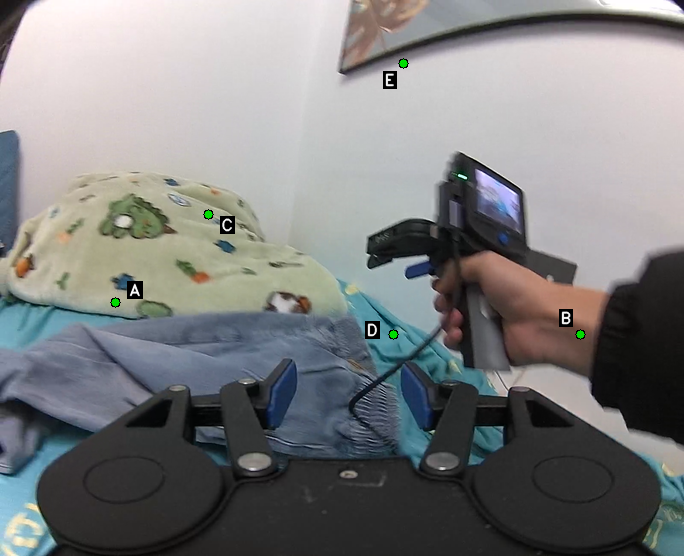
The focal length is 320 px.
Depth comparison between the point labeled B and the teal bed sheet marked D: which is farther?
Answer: teal bed sheet marked D
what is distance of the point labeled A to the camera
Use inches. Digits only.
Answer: 19.1
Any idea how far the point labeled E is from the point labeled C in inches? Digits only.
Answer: 27.3
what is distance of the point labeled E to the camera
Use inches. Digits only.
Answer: 27.9
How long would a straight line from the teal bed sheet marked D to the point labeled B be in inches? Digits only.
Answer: 18.5
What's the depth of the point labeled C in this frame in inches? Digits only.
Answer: 32.0
